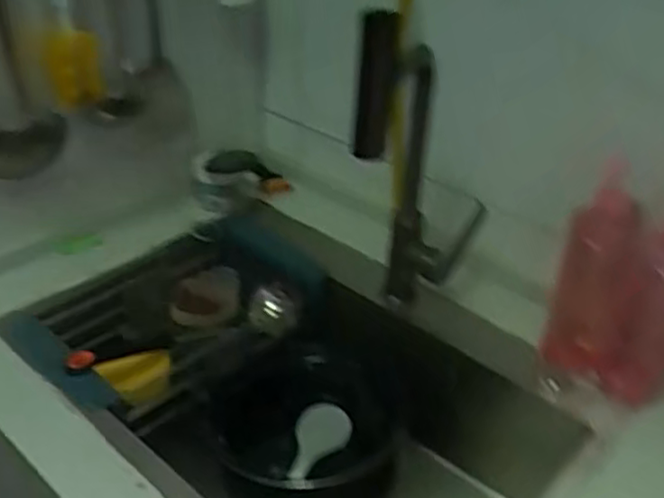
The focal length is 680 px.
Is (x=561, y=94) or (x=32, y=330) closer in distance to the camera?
(x=32, y=330)

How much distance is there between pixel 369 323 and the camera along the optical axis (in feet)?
2.923

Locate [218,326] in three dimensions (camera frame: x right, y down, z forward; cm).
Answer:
(-15.5, 10.6, 93.6)

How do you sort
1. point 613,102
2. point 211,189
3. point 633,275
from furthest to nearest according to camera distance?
point 613,102
point 211,189
point 633,275

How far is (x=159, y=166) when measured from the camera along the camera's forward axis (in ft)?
3.342

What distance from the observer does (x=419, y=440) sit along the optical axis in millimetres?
863

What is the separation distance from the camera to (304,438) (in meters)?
0.890

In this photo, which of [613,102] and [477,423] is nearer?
[477,423]

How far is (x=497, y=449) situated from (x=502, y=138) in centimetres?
62.1

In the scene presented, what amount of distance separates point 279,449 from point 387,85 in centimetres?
52.4

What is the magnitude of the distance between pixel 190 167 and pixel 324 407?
41.1 centimetres

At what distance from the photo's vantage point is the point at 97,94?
857mm

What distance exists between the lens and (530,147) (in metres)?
1.286

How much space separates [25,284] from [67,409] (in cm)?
23.4

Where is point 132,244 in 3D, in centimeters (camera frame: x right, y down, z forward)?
(-28.8, -0.6, 98.8)

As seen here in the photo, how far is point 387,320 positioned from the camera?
0.878m

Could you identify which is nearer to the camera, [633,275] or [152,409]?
[633,275]

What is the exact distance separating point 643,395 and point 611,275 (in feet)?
0.638

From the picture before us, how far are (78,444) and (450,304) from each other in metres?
0.496

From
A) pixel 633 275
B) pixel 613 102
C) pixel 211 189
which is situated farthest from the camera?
pixel 613 102

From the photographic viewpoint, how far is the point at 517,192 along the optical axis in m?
1.394

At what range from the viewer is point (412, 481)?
0.864 meters

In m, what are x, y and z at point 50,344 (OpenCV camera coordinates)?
(-0.337, 0.114, 0.821)
